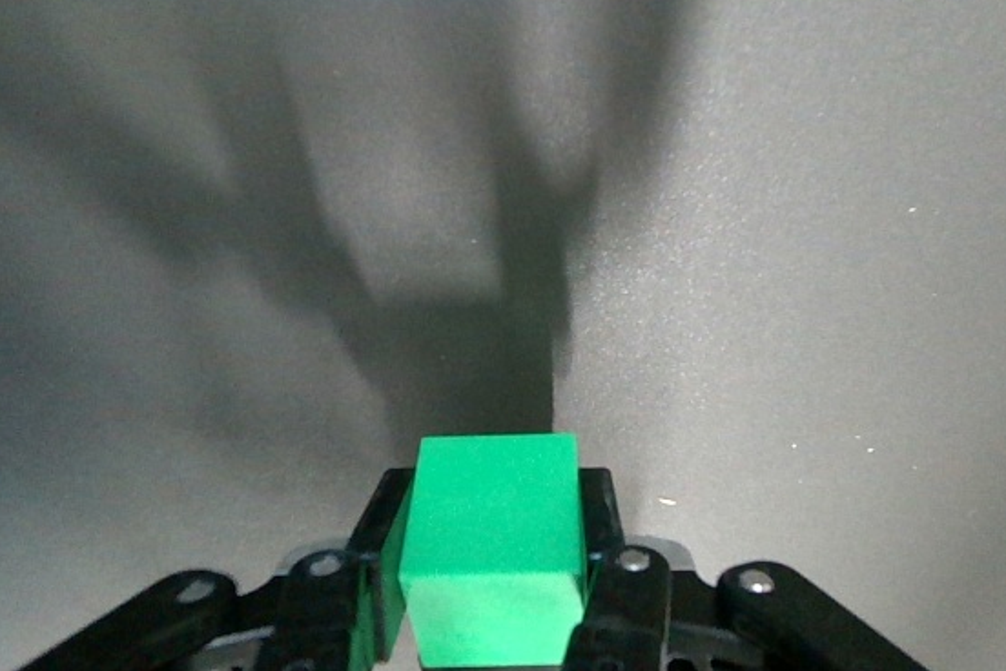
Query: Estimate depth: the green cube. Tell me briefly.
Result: Approximately 5.2 in.
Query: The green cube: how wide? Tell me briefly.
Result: The green cube: about 1.3 in.
